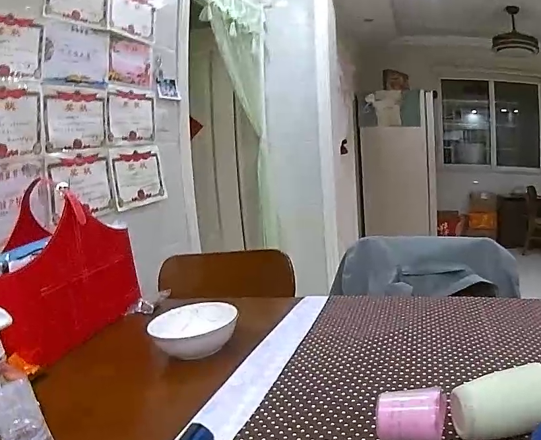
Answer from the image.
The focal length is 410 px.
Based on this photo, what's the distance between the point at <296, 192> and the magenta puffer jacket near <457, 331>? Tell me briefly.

This photo doesn't show any magenta puffer jacket.

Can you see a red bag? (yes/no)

Yes.

